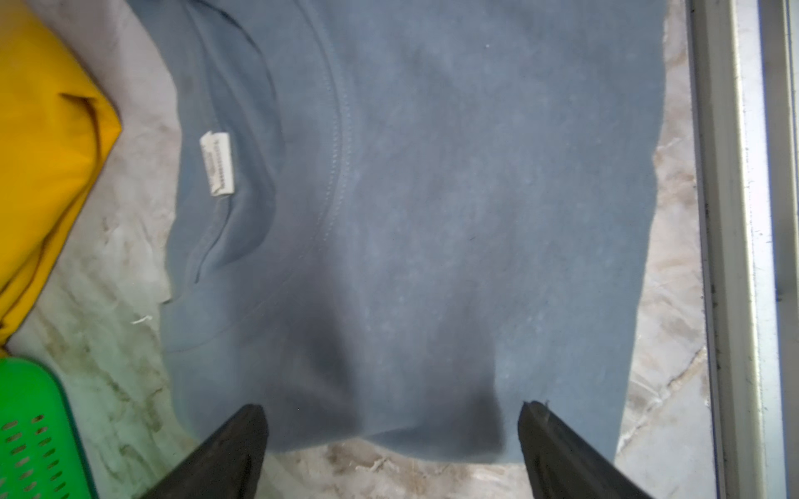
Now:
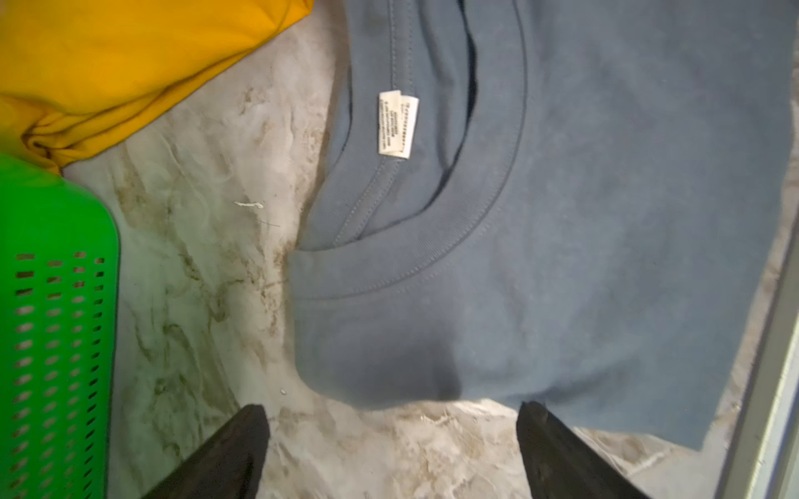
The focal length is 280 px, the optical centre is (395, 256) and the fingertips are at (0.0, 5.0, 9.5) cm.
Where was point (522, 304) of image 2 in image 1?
[361, 337]
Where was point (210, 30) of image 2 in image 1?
[40, 189]
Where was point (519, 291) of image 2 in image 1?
[354, 324]
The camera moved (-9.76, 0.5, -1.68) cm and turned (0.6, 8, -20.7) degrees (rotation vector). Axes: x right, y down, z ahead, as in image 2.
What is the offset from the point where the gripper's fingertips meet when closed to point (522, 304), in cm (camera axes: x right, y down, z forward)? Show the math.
Match in image 1: (361, 337)
Lens distortion: small
Corrected for the turn = (361, 337) rotated by (-0.6, -8, 20.7) degrees = (293, 318)
Parallax in x = 293 - 522 = -229 px
Pixels from centre = 293 - 395 = -102 px
Depth = (focal length · move right - pixels from centre · move ahead) / parallax = (280 · (-9.76) - (-102) · (-1.68)) / (-229) = (-2732.8 - 171.36) / (-229) = -2904.16 / (-229) = 12.7 cm
Right of the camera ≈ 5.8 cm
Down from the camera ≈ 2.0 cm
From the fingertips = (right, down, depth) - fingertips = (5.8, 2.0, 12.7) - (0.0, 5.0, 9.5) = (5.8, -3.0, 3.2) cm
Would closing now pinch that exact spot? no
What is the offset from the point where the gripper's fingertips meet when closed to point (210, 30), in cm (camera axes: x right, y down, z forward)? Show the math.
Match in image 1: (40, 189)
Lens distortion: small
Corrected for the turn = (40, 189) rotated by (-0.6, -8, 20.7) degrees = (-20, 24)
Parallax in x = -20 - 210 = -230 px
Pixels from centre = -20 - 395 = -415 px
Depth = (focal length · move right - pixels from centre · move ahead) / parallax = (280 · (-9.76) - (-415) · (-1.68)) / (-230) = (-2732.8 - 697.2) / (-230) = -3430 / (-230) = 14.9 cm
Right of the camera ≈ -9.9 cm
Down from the camera ≈ -11.4 cm
From the fingertips = (right, down, depth) - fingertips = (-9.9, -11.4, 14.9) - (0.0, 5.0, 9.5) = (-9.9, -16.4, 5.4) cm
Would closing now pinch that exact spot? no
